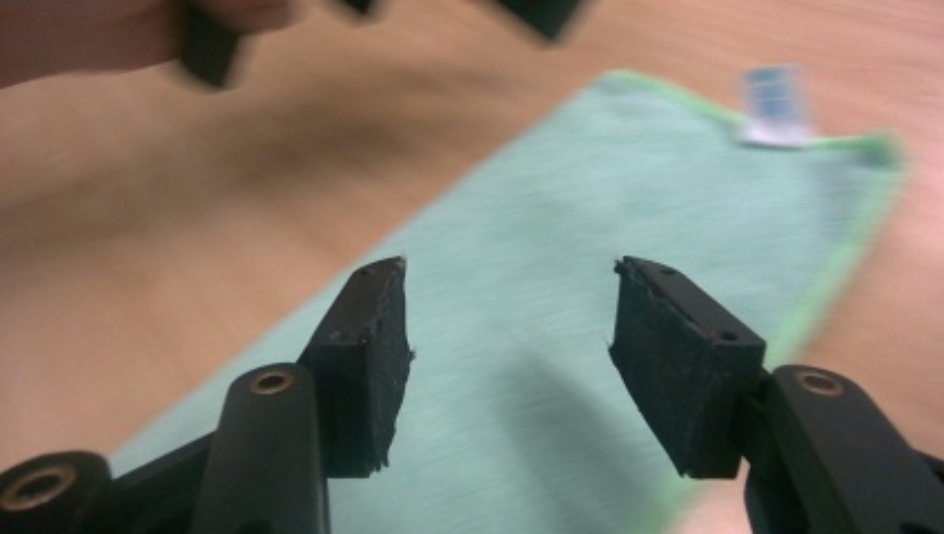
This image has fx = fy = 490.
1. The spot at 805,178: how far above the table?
0 cm.
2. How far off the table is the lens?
14 cm.
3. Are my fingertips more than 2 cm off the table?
Yes.
